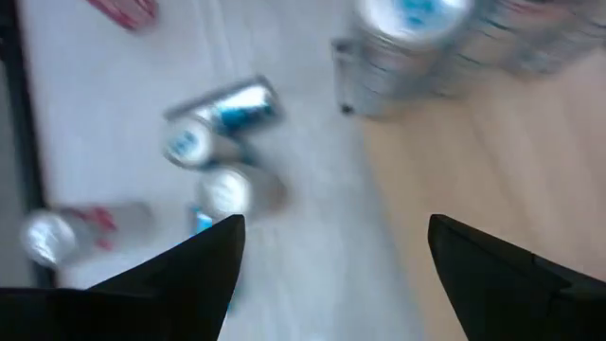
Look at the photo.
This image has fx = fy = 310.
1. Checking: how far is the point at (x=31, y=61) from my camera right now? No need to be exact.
47 cm.
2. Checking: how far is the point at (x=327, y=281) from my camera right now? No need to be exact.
39 cm.
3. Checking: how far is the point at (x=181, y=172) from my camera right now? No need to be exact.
42 cm.
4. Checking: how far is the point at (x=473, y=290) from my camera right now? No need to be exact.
8 cm.
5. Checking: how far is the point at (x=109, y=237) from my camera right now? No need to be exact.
34 cm.
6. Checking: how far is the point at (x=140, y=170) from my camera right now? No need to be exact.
43 cm.
